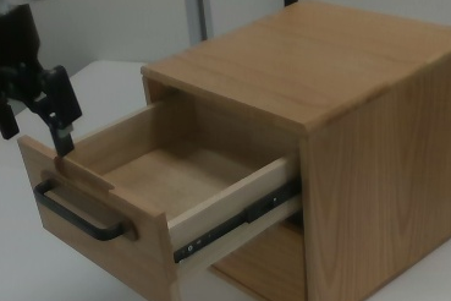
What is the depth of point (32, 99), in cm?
78.6
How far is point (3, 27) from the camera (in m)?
0.733
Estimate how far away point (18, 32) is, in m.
0.745
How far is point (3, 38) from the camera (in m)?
0.738
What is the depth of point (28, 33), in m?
0.756
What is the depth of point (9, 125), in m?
0.871
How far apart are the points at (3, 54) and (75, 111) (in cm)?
9.3
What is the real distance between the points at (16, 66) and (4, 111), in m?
0.102
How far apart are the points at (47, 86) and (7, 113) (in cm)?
12.7
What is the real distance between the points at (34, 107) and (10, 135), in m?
0.105
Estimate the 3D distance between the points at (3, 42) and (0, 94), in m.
0.103
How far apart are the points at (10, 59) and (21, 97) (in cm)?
4.8
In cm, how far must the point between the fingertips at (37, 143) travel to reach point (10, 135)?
4.3
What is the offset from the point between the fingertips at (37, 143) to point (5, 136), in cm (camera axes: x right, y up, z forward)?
-4.0, 1.0, 1.5
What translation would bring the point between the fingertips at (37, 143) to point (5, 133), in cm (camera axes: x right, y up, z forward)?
-4.0, 1.3, 1.4
